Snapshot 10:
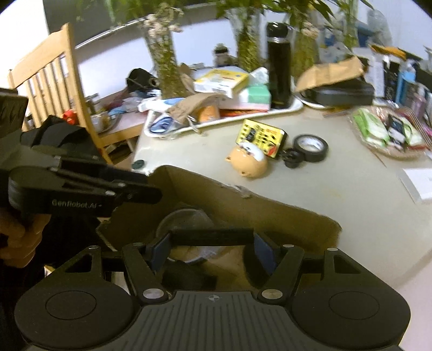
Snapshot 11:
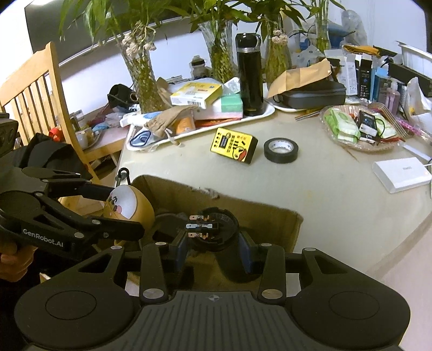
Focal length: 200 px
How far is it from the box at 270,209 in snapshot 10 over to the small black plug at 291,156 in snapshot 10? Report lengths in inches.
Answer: 6.4 inches
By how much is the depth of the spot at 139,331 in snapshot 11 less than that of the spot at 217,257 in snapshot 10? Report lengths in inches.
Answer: 8.0 inches
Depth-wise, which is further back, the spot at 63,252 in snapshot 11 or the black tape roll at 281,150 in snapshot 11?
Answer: The black tape roll at 281,150 in snapshot 11
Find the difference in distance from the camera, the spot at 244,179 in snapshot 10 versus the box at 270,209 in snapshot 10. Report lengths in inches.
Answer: 5.1 inches
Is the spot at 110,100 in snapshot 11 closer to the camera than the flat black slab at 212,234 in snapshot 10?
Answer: No
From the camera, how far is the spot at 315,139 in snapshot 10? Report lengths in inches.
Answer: 14.4 inches
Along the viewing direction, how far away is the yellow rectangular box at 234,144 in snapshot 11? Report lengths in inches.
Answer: 15.2 inches
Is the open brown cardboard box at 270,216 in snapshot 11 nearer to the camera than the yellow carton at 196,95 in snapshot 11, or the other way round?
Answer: The open brown cardboard box
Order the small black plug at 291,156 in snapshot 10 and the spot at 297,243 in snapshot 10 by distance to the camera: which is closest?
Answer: The spot at 297,243 in snapshot 10
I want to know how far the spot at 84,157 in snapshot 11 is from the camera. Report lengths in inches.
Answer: 25.8 inches
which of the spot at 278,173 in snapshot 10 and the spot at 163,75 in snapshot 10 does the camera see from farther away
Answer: The spot at 163,75 in snapshot 10
